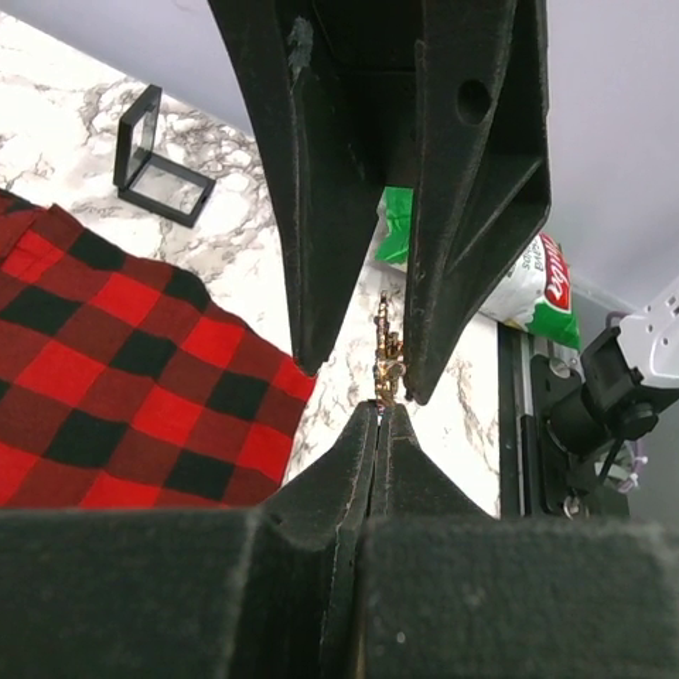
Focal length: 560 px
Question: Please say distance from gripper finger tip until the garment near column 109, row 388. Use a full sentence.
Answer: Measured at the fingertips, my distance to the garment near column 109, row 388 is 314 millimetres.

